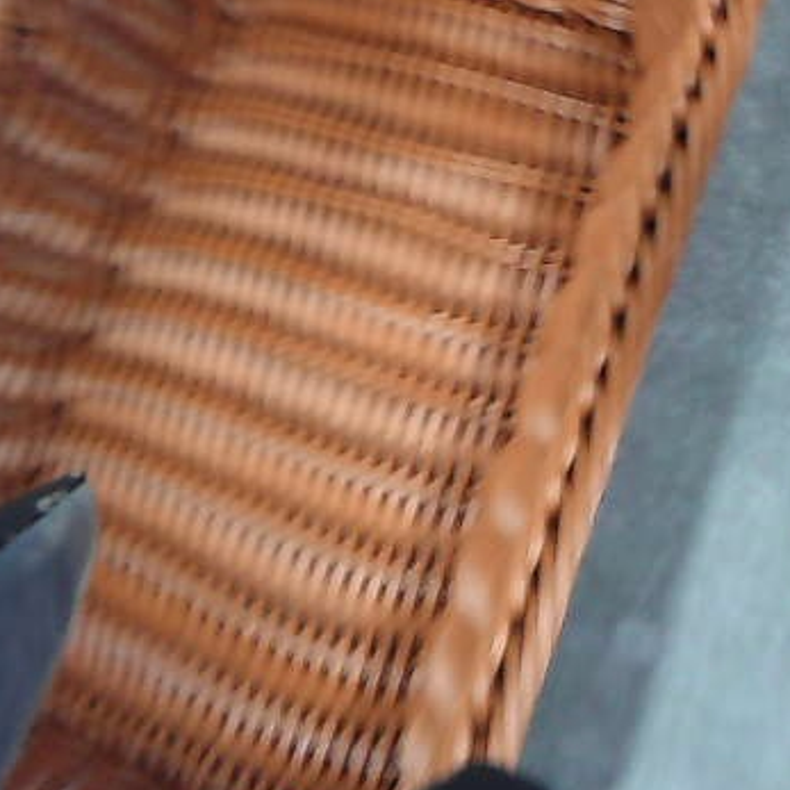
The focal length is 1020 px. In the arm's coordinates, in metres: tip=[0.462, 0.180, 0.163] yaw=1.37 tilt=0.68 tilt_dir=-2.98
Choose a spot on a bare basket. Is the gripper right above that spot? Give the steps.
Bare basket: at (342, 356)
Where the gripper would land: (608, 536)
Offset right in the picture ≈ -0.069 m
Offset up in the picture ≈ 0.047 m
Picture right, in the arm's axes = (cos(yaw), sin(yaw)) = (cos(1.37), sin(1.37)) = (0.199, 0.980)
Picture up, in the arm's axes = (-sin(yaw), cos(yaw)) = (-0.980, 0.199)
Move = offset right × picture right + offset up × picture up = -0.069 × (0.199, 0.980) + 0.047 × (-0.980, 0.199) = (-0.060, -0.058) m
New position = tip + move = (0.462, 0.180) + (-0.060, -0.058) = (0.402, 0.122) m
Length of the move = √((-0.060)² + (-0.058)²) = 0.083 m
Lined up (within 0.02 m)? 0.083 ≥ 0.02, so no
